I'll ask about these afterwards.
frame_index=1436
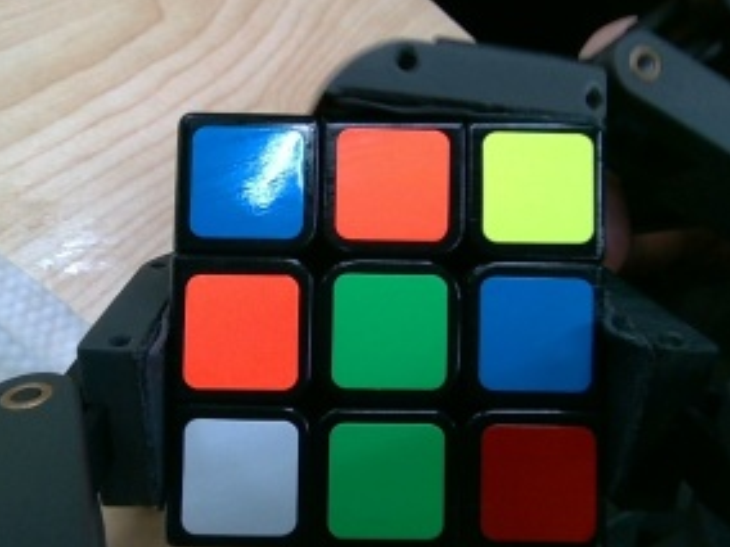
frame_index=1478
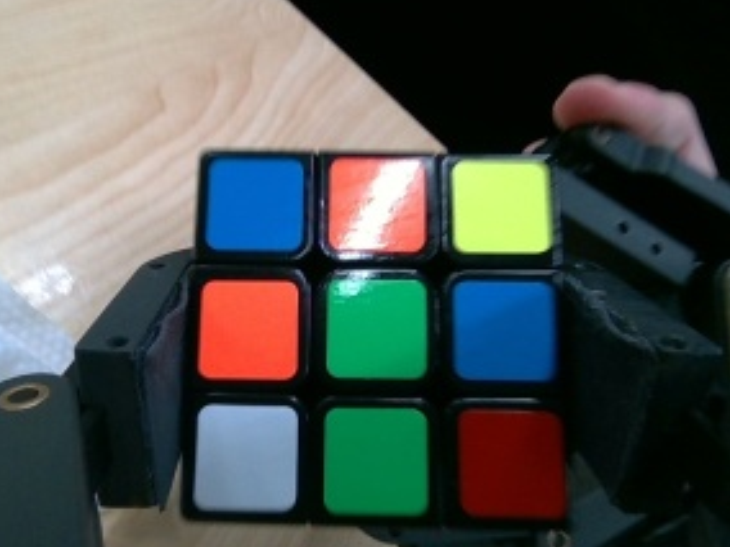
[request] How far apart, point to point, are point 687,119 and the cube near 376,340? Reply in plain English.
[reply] Straight line: 12.6 cm.
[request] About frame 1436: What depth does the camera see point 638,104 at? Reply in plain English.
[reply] 8.6 cm, roughly.
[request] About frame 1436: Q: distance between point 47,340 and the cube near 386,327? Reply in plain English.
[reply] About 10.9 cm.
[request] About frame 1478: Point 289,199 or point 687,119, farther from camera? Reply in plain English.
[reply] Point 687,119 is deeper.
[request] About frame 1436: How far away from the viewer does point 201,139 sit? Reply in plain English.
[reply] 7.5 cm or so.
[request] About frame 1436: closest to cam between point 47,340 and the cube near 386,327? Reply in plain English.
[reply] That would be the cube near 386,327.
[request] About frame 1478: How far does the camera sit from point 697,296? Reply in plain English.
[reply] It's about 14.3 cm away.
